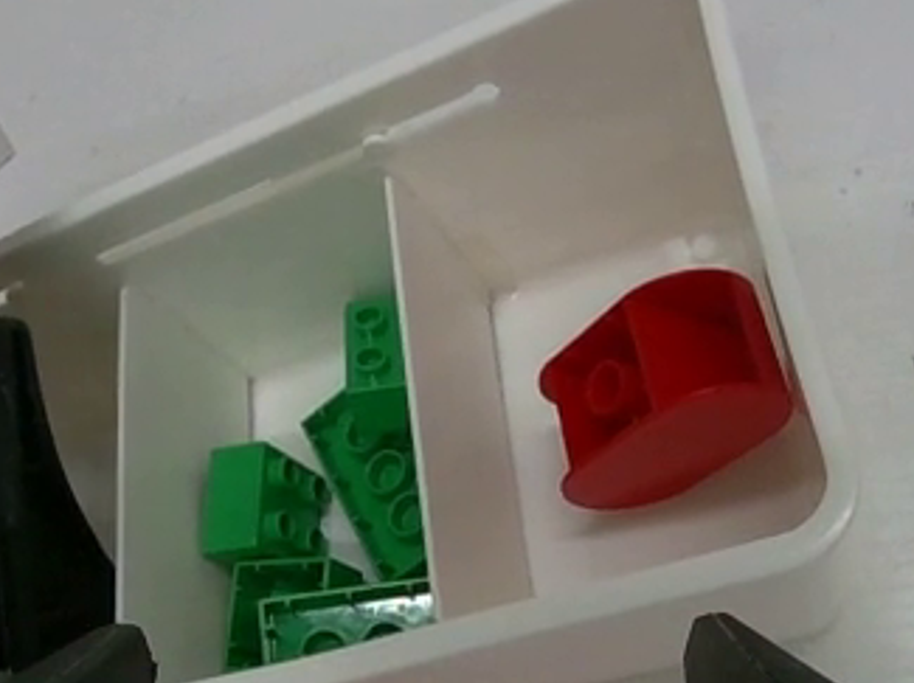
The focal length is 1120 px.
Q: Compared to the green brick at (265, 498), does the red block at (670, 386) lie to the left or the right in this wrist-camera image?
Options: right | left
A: right
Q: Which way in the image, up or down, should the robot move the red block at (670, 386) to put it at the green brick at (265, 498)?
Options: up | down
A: down
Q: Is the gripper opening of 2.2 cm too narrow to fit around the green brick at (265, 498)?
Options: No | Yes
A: Yes
